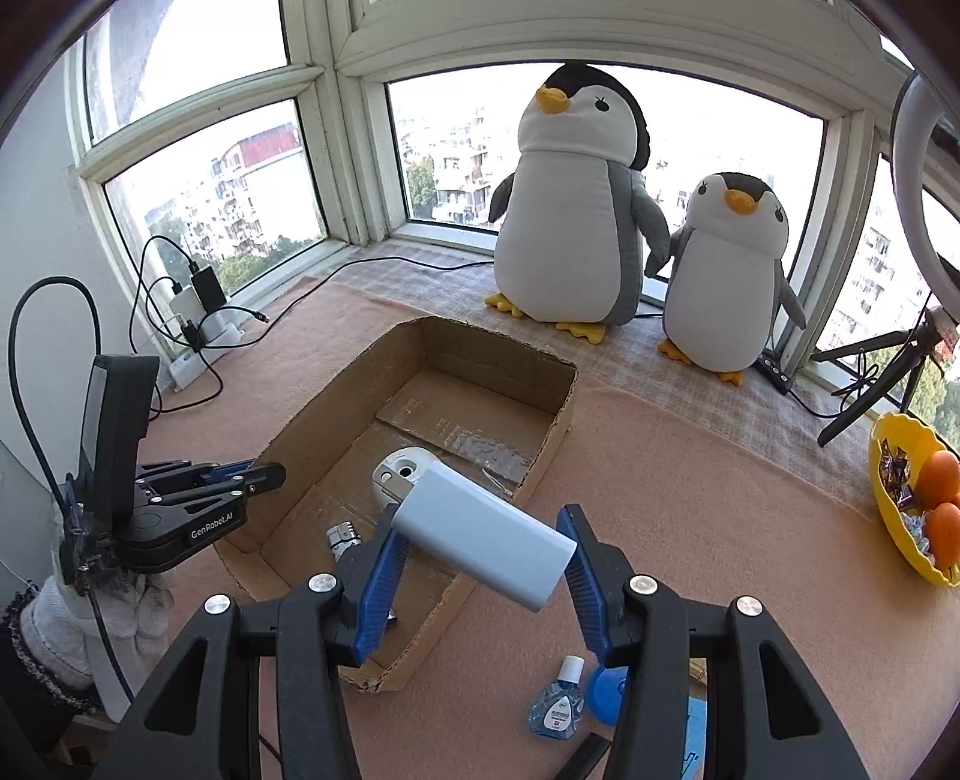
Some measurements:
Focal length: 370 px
Considering only the blue lid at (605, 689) and the white charger block at (448, 515), is the white charger block at (448, 515) in the background or the foreground?
Options: the background | the foreground
the foreground

Under the rule 'ignore the white charger block at (448, 515) unless it is the farther of it and the blue lid from the lens', is the white charger block at (448, 515) ignored?
Options: no | yes
yes

Turning the picture a quarter turn counterclockwise, is the white charger block at (448, 515) then above or below the blue lid?
Options: below | above
below

Coming at the blue lid from the side opposite the white charger block at (448, 515): is that the left or right in the camera image?
Options: left | right
right

